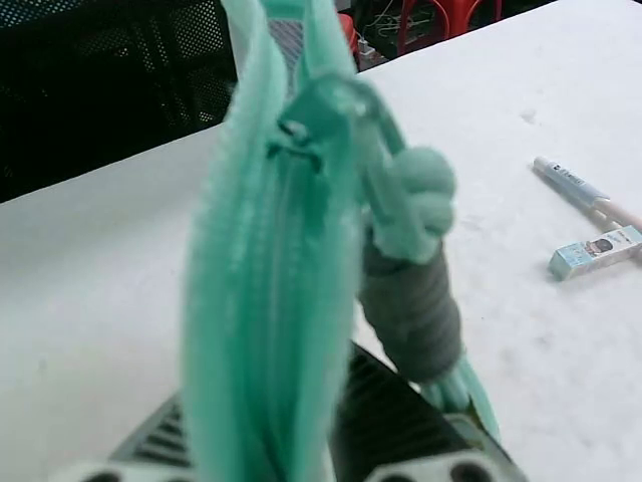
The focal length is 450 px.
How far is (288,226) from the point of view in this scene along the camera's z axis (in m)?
0.115

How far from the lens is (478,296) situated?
0.958 feet

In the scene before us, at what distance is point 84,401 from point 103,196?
6.90 inches

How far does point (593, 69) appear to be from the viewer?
1.483 ft

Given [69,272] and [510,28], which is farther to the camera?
[510,28]

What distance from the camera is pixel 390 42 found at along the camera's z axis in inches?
67.49

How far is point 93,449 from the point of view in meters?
0.251

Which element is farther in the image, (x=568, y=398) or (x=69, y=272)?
(x=69, y=272)

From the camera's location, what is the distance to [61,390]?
276 millimetres

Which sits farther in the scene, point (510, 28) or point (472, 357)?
point (510, 28)

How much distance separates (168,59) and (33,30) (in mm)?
175

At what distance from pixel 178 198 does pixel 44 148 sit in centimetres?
47.0

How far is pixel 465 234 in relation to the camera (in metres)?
0.328

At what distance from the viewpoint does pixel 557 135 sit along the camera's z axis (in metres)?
0.390

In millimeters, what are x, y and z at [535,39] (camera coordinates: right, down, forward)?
(236, -223, 506)

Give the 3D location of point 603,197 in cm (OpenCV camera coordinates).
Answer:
(19.9, -3.0, 32.3)

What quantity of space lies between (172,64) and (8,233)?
0.426 m
